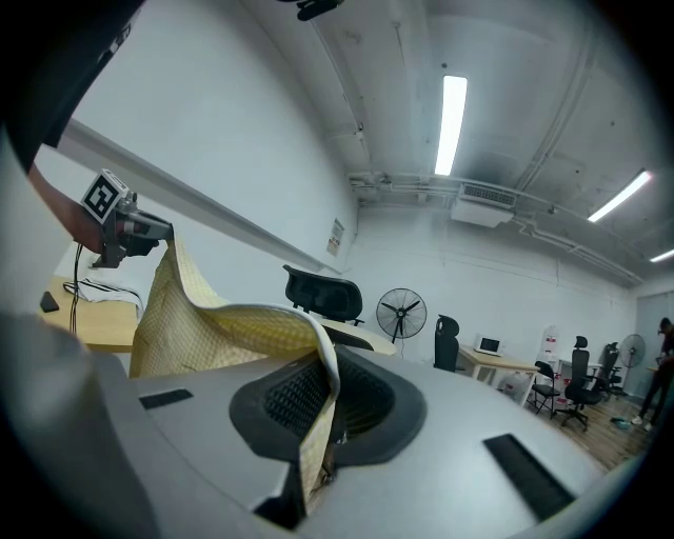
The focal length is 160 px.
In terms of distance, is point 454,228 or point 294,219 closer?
point 294,219

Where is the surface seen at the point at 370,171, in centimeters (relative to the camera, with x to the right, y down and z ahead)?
(52.9, -159.2, 230.0)

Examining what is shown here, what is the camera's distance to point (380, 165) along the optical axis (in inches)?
94.17

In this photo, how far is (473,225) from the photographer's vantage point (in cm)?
242.7

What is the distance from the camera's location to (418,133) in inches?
62.40

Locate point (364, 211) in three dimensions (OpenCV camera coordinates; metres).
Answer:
(0.598, -1.277, 3.306)

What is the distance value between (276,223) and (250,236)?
0.281 meters

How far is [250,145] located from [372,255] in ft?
8.445

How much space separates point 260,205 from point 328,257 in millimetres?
1392

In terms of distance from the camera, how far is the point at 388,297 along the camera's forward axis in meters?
2.541

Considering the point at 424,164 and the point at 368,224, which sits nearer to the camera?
the point at 424,164

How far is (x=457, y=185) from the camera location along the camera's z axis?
6.875ft

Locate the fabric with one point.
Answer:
[320, 430]

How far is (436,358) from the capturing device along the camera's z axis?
4.111 feet

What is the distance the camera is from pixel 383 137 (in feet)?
6.011

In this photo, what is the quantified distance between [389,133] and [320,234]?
173.1 centimetres

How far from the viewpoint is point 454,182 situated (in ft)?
6.849

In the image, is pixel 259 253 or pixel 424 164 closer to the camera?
pixel 259 253
